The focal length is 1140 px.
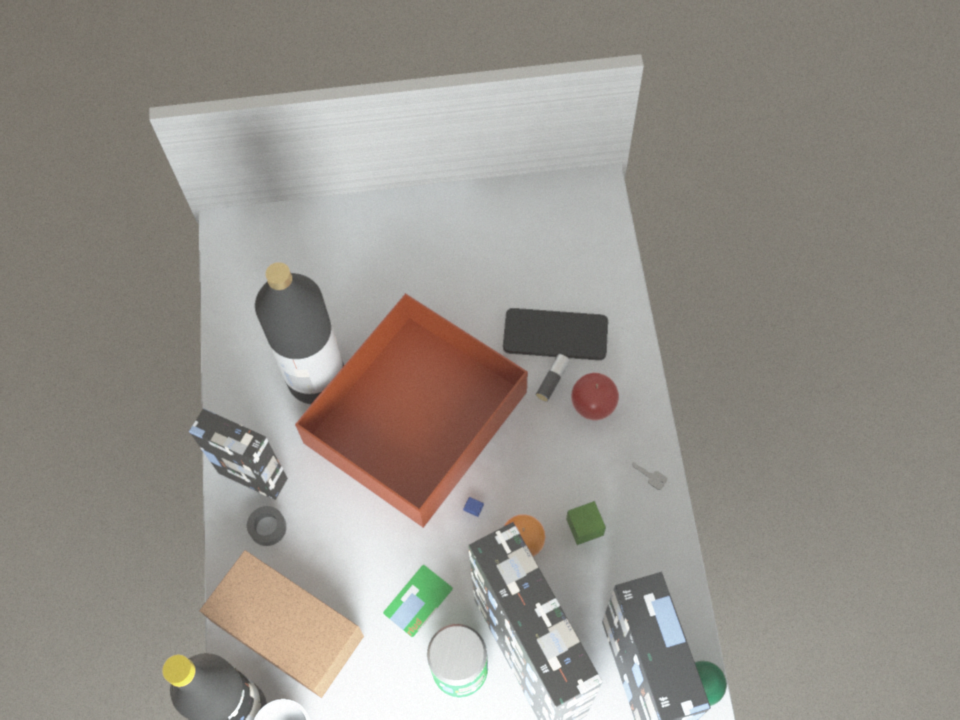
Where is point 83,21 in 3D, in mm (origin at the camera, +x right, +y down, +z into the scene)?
(-1017, -868, 2919)

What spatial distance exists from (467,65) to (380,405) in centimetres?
143.5

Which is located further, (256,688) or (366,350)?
(366,350)

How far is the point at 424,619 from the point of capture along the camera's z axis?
1517 millimetres

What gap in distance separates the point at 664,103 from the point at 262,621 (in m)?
1.783

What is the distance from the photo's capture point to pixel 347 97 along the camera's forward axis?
159.2cm

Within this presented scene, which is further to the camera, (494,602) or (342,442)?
(342,442)

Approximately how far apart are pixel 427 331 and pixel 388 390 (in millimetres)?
110

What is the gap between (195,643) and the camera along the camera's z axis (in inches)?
88.33

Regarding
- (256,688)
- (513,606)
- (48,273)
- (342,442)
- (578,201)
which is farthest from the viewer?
(48,273)

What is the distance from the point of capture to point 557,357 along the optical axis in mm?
1656

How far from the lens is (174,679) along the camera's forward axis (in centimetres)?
119.6

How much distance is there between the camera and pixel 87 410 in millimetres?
2460

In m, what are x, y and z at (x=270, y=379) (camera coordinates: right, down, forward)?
(-0.308, 0.029, 1.671)

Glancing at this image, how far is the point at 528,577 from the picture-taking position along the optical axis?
1260mm

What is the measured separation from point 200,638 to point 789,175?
1.670 m

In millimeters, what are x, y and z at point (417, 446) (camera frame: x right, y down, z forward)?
(-89, 123, 1618)

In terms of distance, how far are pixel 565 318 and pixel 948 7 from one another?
5.877 ft

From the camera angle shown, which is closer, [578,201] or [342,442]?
[342,442]

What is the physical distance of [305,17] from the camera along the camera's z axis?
9.543 ft

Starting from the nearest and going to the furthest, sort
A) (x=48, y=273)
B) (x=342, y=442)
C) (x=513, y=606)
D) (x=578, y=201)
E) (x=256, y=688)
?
1. (x=513, y=606)
2. (x=256, y=688)
3. (x=342, y=442)
4. (x=578, y=201)
5. (x=48, y=273)

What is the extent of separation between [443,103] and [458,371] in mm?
386

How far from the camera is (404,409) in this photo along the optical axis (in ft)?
5.390
